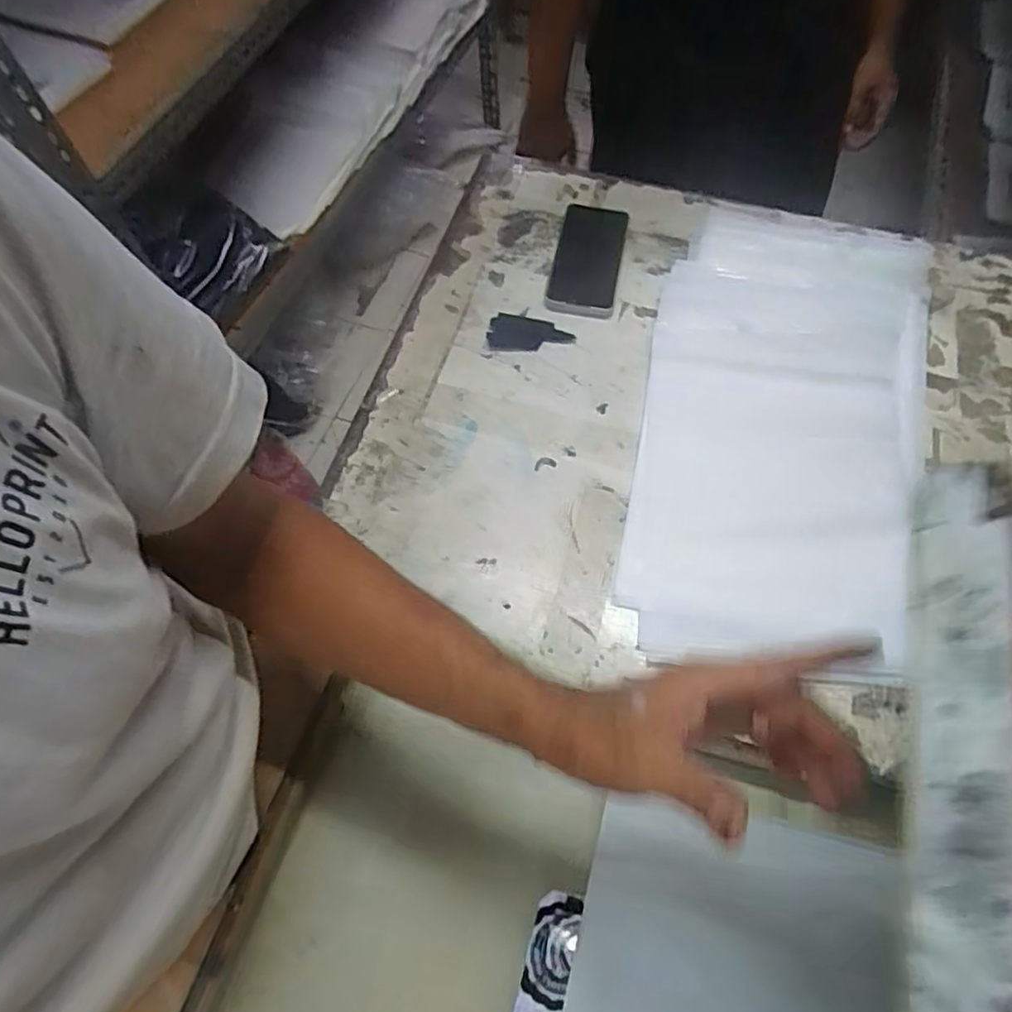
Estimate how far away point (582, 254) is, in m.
0.724
